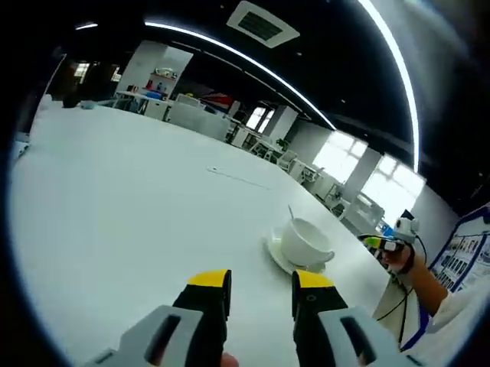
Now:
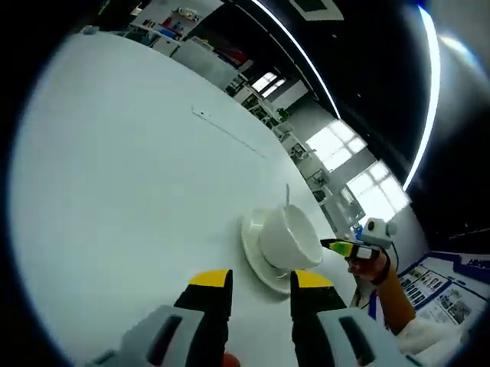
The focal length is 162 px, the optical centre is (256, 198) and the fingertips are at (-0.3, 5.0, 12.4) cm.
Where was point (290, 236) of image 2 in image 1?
[301, 239]
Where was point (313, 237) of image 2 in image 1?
[321, 236]
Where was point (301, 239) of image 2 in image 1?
[311, 239]
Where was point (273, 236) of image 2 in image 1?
[289, 243]
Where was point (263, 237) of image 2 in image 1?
[283, 246]
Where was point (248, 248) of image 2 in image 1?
[277, 258]
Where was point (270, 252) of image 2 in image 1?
[291, 255]
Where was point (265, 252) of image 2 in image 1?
[288, 257]
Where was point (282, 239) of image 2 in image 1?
[297, 243]
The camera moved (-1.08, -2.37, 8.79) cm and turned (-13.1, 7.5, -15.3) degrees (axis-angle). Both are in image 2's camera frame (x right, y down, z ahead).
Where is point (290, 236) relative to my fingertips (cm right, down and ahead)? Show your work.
Match in image 1: (301, 239)
Lens distortion: too large to triangulate
Depth by eye ≈ 18.4 cm
Right of the camera ≈ 4.0 cm
Down from the camera ≈ 4.5 cm
Offset = (right, down, depth) − fingertips = (4.0, 4.5, 18.4) − (-0.3, 5.0, 12.4) = (4.3, -0.5, 6.0) cm
If I closed now, would that point be between the fingertips? no
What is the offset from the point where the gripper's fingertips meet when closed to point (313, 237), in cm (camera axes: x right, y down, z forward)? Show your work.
Match in image 1: (321, 236)
Lens distortion: too large to triangulate
Depth by eye ≈ 24.5 cm
Right of the camera ≈ 9.1 cm
Down from the camera ≈ 6.3 cm
Offset = (right, down, depth) − fingertips = (9.1, 6.3, 24.5) − (-0.3, 5.0, 12.4) = (9.4, 1.3, 12.1) cm
If I closed now, would that point be between the fingertips? no
